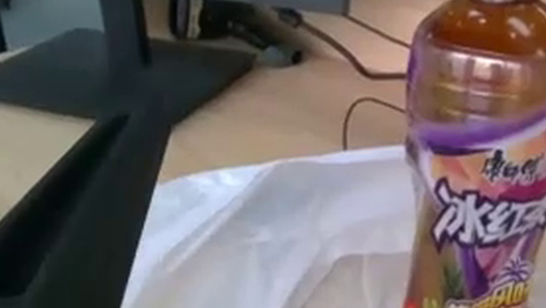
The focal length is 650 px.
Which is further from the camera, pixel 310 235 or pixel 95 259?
pixel 310 235

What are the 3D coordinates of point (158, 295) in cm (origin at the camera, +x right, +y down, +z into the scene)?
(-4.8, 6.2, 29.8)

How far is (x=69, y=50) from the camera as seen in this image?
2.396 ft

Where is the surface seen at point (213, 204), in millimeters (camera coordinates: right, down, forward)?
(-26, 23, 314)

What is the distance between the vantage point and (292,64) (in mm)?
698

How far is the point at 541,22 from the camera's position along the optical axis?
201mm

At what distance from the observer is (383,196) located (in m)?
0.34

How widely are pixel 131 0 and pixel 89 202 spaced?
22.25 inches

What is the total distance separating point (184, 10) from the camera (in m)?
0.74

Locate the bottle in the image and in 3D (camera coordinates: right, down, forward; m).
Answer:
[493, 188], at (0.076, 0.012, 0.213)

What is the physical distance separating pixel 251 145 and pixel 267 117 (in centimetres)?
5.3

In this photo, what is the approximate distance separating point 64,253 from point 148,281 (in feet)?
0.71

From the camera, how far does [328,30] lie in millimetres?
682

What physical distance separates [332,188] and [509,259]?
4.67 inches

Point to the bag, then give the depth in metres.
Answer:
(282,291), 0.344 metres

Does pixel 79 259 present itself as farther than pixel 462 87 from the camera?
No

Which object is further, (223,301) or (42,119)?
(42,119)

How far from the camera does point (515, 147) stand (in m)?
0.20

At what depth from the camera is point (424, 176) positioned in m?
0.23
